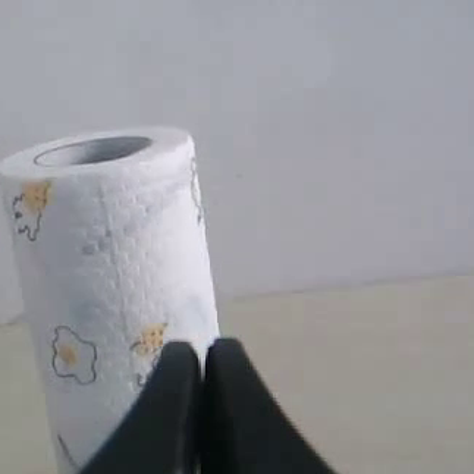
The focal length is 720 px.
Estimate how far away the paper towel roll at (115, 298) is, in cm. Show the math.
True size ≈ 7.6 cm
Endpoints: (27, 315), (210, 280)
Size in the image = sqrt((210 - 27)^2 + (315 - 280)^2) = 186 px
Distance from the camera = focal length * true size / size in the image = 720 * 7.6 / 186 = 29.4 cm
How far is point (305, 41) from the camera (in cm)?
64.2
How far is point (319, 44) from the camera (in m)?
0.643
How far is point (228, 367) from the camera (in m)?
0.106
